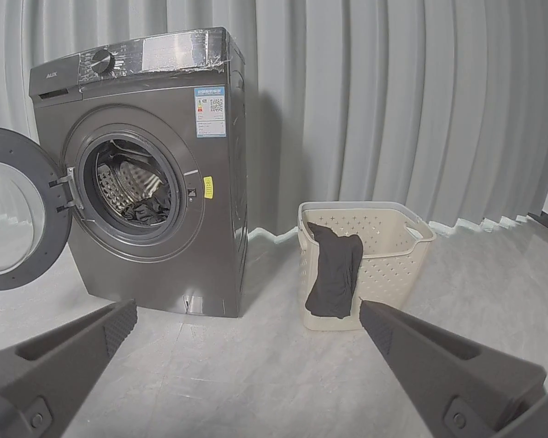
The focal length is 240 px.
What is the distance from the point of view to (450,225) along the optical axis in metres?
1.323

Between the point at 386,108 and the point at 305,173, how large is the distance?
50.8cm

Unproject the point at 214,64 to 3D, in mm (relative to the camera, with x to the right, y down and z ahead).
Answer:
(-117, -315, 417)

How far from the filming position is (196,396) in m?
0.554

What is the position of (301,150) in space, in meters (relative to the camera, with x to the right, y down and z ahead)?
(0.137, -0.324, 1.120)

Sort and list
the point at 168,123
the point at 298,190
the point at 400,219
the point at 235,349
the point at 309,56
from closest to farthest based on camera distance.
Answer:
the point at 168,123 < the point at 235,349 < the point at 400,219 < the point at 309,56 < the point at 298,190

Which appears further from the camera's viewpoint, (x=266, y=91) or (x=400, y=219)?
(x=266, y=91)

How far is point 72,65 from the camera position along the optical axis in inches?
15.38

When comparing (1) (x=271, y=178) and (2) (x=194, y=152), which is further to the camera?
(1) (x=271, y=178)

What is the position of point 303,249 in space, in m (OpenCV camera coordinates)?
(0.085, 0.087, 0.681)

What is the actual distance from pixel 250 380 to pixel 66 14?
173.3 cm

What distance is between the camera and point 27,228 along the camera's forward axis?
1.515 feet

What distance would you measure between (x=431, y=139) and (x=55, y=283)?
1917mm

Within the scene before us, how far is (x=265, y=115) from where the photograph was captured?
1006 millimetres

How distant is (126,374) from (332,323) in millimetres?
643

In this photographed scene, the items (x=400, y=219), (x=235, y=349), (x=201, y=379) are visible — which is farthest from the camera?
(x=400, y=219)

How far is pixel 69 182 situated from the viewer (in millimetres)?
546

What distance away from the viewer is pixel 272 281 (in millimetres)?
989

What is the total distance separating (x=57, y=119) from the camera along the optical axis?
17.93 inches

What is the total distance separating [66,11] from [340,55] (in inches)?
53.92

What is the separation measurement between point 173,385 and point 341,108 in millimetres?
1183

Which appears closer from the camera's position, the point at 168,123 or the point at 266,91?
the point at 168,123

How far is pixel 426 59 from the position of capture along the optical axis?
2.960 ft
